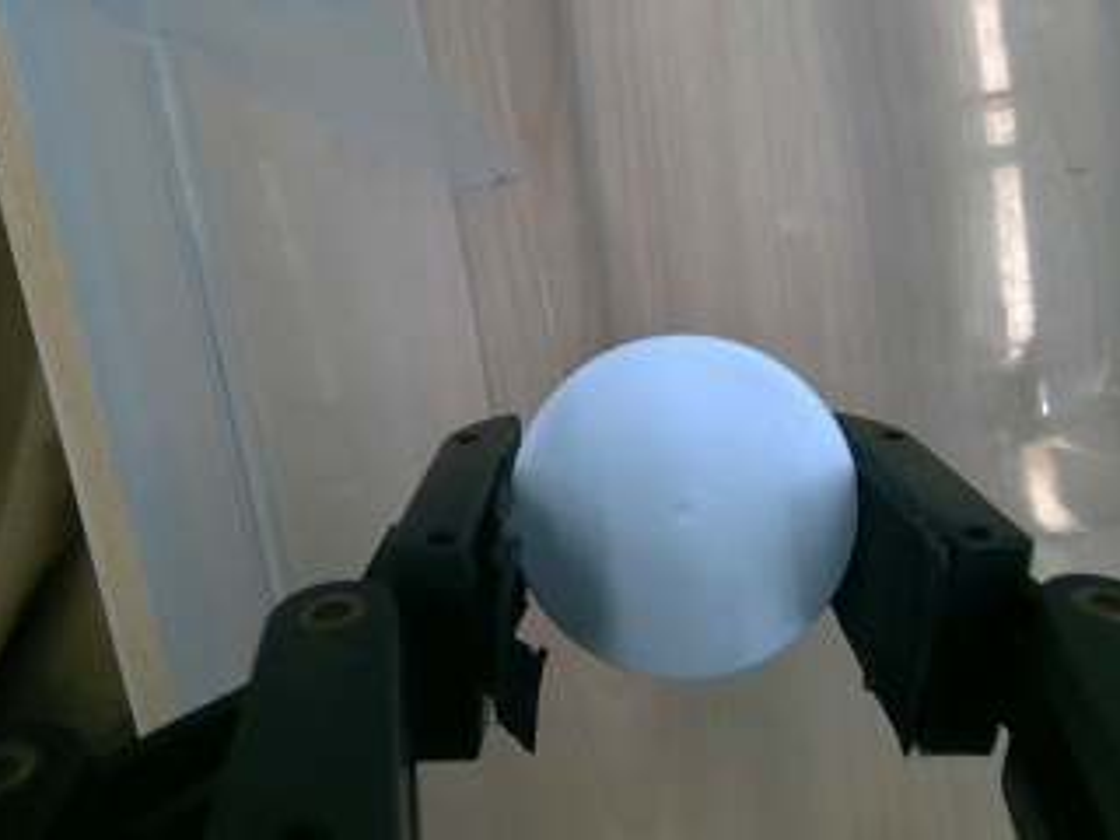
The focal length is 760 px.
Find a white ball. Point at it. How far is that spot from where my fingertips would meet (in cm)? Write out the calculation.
Where the fingertips would meet: at (667, 464), depth: about 11.2 cm
White ball: at (684, 516), depth: about 8.4 cm
Forward = object depth - fingertip depth = 8.4 - 11.2 = -2.8 cm
Right of the fingertips: about 0.0 cm
Down from the fingertips: about 0.4 cm
Distance = sqrt(forward^2 + right^2 + down^2) = sqrt((-2.8)^2 + 0.0^2 + 0.4^2) = 2.8 cm
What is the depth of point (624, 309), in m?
0.159
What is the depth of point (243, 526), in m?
0.174
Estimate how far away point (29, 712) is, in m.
0.227
